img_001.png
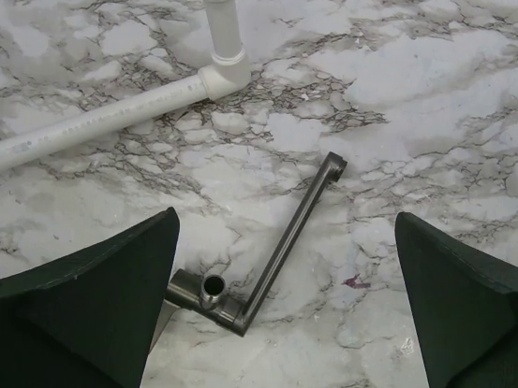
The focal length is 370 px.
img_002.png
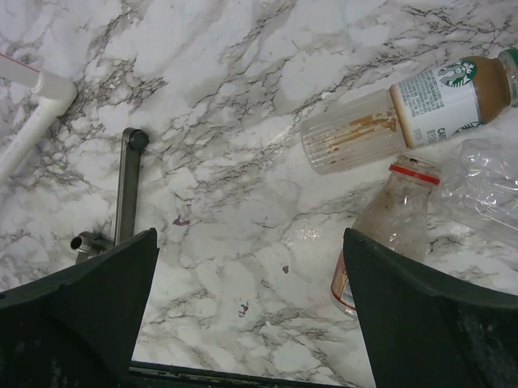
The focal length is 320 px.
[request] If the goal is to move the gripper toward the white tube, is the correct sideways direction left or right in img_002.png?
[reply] left
